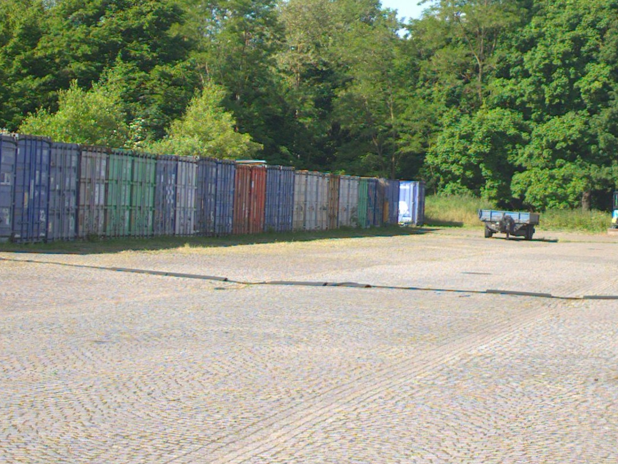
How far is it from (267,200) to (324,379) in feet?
177

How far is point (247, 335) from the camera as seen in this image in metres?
22.0

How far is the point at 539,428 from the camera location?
46.2 ft

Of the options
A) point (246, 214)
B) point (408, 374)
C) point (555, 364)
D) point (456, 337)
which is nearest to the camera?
point (408, 374)

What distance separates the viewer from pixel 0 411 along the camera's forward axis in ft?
45.3

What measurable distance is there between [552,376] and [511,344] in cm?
402

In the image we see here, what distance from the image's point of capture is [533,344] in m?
23.0

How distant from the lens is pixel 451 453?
12607mm

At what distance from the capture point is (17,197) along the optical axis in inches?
1814

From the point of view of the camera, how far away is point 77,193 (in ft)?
166

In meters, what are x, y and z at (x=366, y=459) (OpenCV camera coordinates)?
(0.36, 1.41, 12.38)

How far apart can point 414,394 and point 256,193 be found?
2093 inches

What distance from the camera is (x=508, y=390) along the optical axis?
1694cm

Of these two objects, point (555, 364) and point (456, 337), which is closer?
point (555, 364)

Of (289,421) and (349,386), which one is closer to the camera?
(289,421)

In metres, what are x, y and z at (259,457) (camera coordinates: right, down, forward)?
(-0.31, 1.40, 12.42)

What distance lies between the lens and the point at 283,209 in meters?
74.1

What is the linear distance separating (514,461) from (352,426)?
2.13 meters

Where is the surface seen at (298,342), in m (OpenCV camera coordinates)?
(-0.11, 1.18, 21.55)

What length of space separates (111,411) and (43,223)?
34102mm

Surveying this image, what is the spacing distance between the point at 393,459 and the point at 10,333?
31.0ft

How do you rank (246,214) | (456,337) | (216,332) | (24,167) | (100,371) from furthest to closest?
(246,214)
(24,167)
(456,337)
(216,332)
(100,371)

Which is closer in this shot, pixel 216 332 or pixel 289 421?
pixel 289 421
